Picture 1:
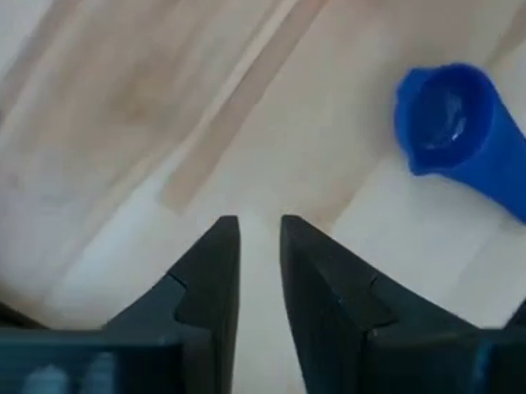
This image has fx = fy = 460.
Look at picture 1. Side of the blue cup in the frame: right.
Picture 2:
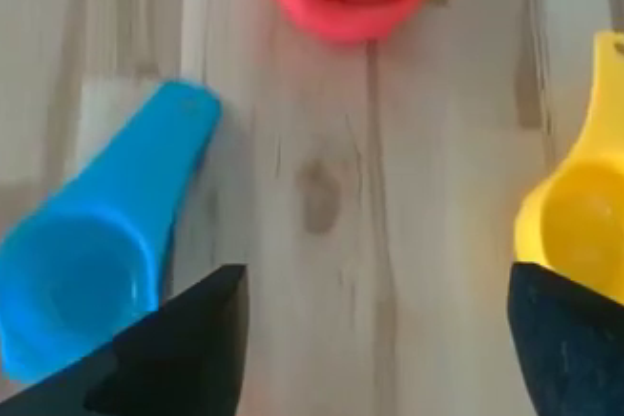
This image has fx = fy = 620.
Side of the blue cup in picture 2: left.
